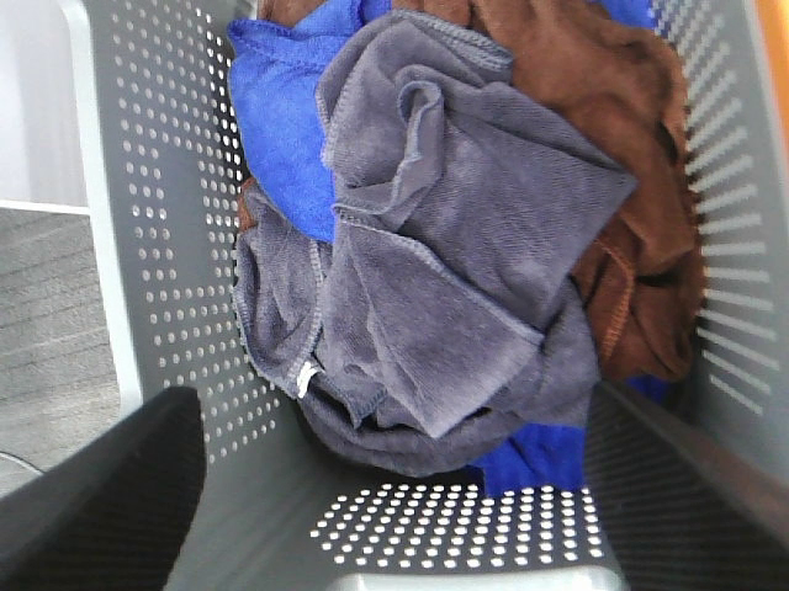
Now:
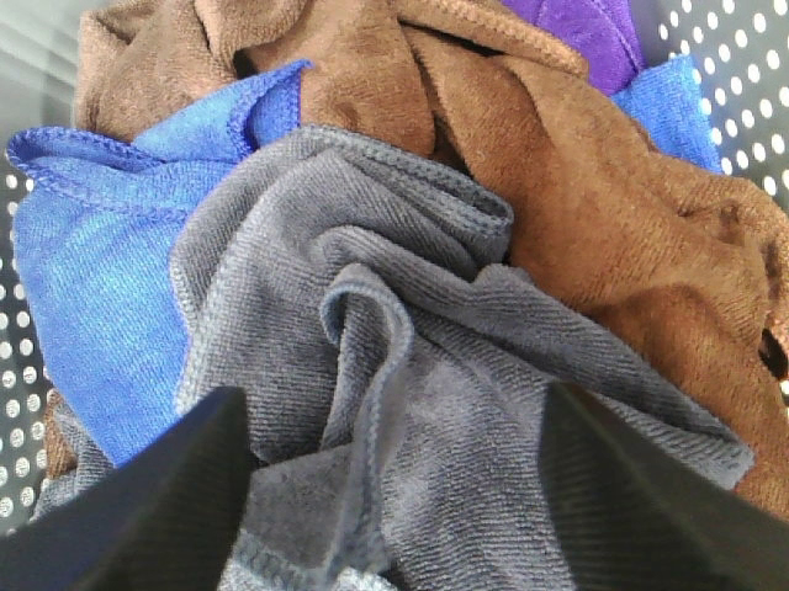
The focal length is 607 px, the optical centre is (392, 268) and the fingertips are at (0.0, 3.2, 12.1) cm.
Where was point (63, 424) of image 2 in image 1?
[251, 199]
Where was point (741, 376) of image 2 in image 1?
[639, 143]
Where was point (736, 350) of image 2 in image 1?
[636, 128]
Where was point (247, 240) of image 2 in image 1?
[360, 69]
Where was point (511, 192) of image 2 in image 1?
[514, 46]
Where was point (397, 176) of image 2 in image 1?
[446, 37]
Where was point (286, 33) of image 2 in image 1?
out of view
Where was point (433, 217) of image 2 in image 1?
[464, 59]
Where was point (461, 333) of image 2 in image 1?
[476, 122]
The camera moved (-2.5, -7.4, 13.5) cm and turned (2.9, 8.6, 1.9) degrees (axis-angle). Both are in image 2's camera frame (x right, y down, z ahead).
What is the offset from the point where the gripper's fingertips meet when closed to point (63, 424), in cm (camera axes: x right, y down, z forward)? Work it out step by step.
Match in image 1: (251, 199)
Lens distortion: small
Without the rotation = (251, 199) rotated by (-2.9, -8.6, -1.9) degrees = (150, 234)
Parallax in y = 234 - 424 = -190 px
Pixels from centre = 234 - 268 = -34 px
Depth = (focal length * move down - pixels from centre * move ahead) / parallax = (607 * (-7.4) - (-34) * 13.5) / (-190) = (-4491.8 - (-459)) / (-190) = -4032.8 / (-190) = 21.2 cm
Right of the camera ≈ -11.3 cm
Down from the camera ≈ 5.4 cm
From the fingertips = (right, down, depth) - fingertips = (-11.3, 5.4, 21.2) - (0.0, 3.2, 12.1) = (-11.3, 2.2, 9.1) cm
Would closing now pinch that exact spot? no
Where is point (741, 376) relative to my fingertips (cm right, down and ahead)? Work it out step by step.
Match in image 1: (639, 143)
Lens distortion: small
Without the rotation = (639, 143) rotated by (-2.9, -8.6, -1.9) degrees = (533, 174)
Parallax in x = 533 - 741 = -208 px
Pixels from centre = 533 - 392 = 141 px
Depth = (focal length * move right - pixels from centre * move ahead) / parallax = (607 * (-2.5) - 141 * 13.5) / (-208) = (-1517.5 - 1903.5) / (-208) = -3421 / (-208) = 16.4 cm
Right of the camera = (x - centre x) * depth / focal length = (741 - 392) * 16.4 / 607 = 9.4 cm
Down from the camera = (y - centre y) * depth / focal length = (376 - 268) * 16.4 / 607 = 2.9 cm
From the fingertips = (right, down, depth) - fingertips = (9.4, 2.9, 16.4) - (0.0, 3.2, 12.1) = (9.4, -0.3, 4.3) cm
Would closing now pinch that exact spot? no
